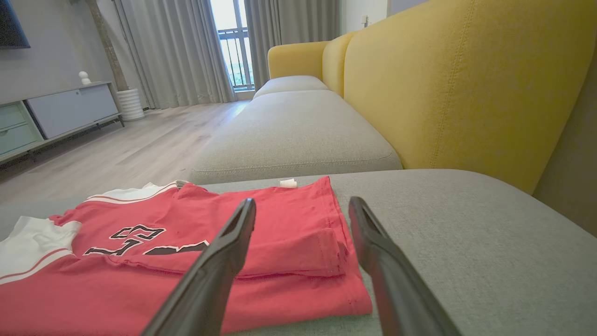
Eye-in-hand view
**How much more distant from the viewpoint is the surface at 297,69 than the surface at 93,282? Answer in a sentence.**
Subtracting the depth of the surface at 93,282 from that of the surface at 297,69 gives 2.3 meters.

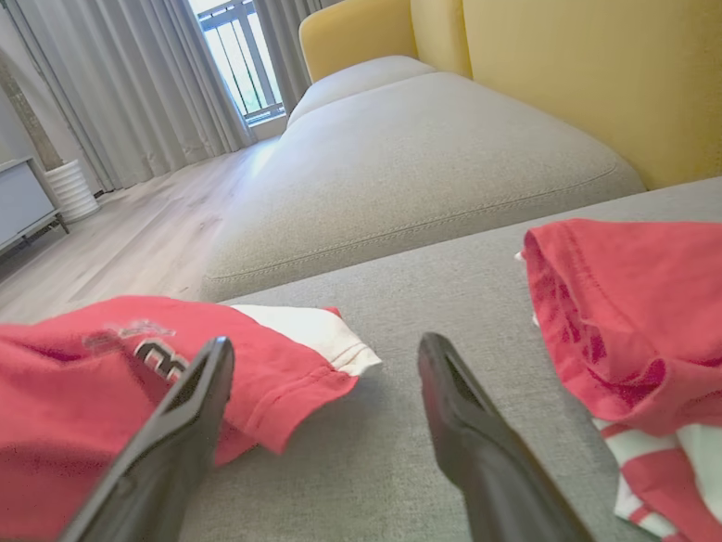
**How much more distant from the viewpoint is the surface at 335,94 than the surface at 185,350? Answer in a sentence.**
Subtracting the depth of the surface at 185,350 from that of the surface at 335,94 gives 1.5 meters.

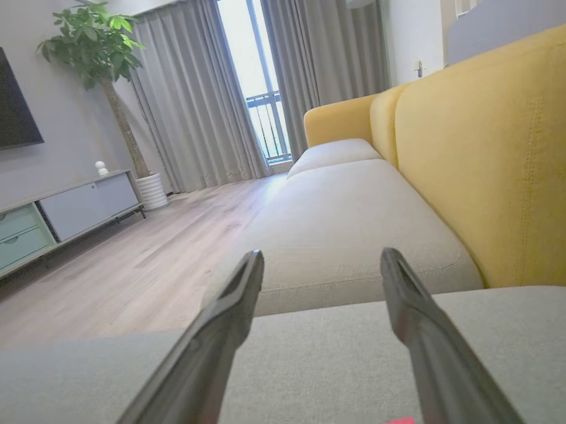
**How much more distant from the viewpoint is the potted plant near 100,53 than the low cabinet near 29,229? Answer in a sentence.**
Subtracting the depth of the low cabinet near 29,229 from that of the potted plant near 100,53 gives 0.9 meters.

